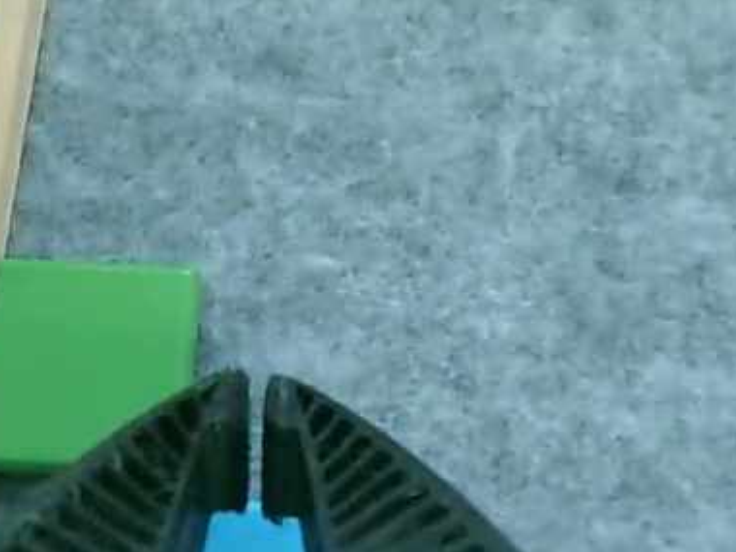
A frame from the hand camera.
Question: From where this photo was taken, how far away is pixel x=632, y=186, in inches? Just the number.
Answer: 6.5

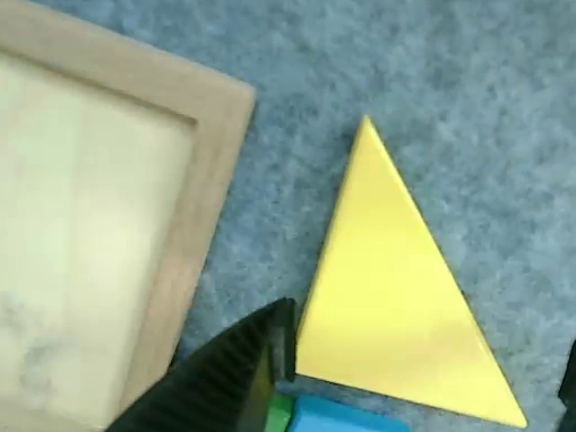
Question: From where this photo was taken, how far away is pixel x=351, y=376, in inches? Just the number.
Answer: 5.3

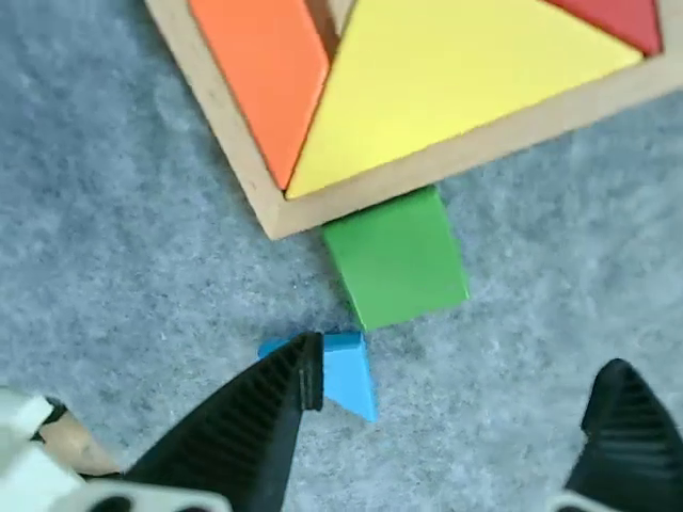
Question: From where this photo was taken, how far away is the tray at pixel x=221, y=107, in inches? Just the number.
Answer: 4.8

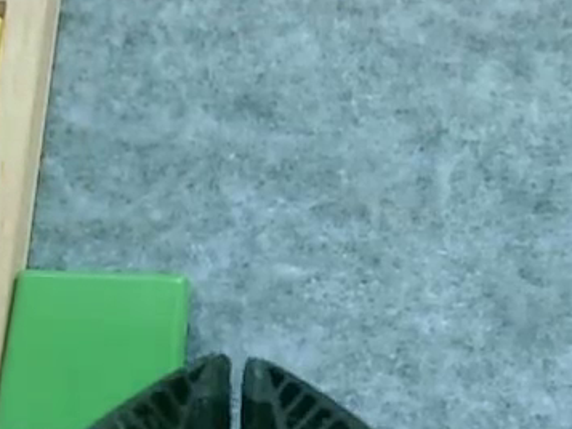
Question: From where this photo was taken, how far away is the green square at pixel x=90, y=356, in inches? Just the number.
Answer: 5.6

